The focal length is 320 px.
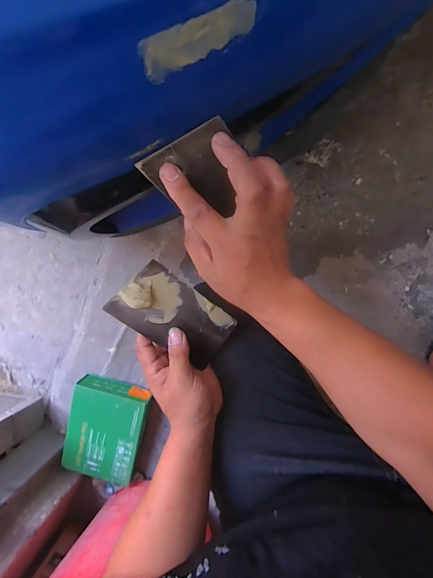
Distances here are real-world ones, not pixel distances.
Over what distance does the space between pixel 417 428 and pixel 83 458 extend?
0.739 metres

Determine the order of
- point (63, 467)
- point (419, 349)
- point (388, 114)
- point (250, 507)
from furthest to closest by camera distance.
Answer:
point (63, 467)
point (419, 349)
point (388, 114)
point (250, 507)

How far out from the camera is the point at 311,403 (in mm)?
385

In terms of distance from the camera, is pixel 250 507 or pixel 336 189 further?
pixel 336 189

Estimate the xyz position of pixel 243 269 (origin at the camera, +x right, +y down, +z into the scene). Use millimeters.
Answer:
(23, -17, 270)

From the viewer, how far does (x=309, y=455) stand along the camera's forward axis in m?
0.369

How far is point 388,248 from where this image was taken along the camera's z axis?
0.652m

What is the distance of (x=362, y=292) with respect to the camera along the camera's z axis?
669 mm

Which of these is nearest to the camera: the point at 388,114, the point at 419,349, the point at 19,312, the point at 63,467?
the point at 388,114

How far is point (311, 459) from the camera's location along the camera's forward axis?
367 mm

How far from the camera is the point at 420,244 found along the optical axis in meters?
0.642

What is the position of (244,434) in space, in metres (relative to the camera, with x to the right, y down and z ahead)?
(0.034, 0.175, 0.384)

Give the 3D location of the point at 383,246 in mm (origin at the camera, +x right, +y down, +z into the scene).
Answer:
(342, -86, 653)

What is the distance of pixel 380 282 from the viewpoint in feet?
2.170

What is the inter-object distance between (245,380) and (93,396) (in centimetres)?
46.2

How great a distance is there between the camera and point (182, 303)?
0.357 metres

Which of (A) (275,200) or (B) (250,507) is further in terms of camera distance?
(B) (250,507)

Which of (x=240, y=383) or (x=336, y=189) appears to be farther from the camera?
(x=336, y=189)

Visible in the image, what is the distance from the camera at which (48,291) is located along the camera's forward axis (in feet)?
2.728

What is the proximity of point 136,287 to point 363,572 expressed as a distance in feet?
0.935

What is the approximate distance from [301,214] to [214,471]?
508 millimetres

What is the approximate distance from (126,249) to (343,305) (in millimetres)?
501

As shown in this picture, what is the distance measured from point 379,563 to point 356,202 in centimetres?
59.2
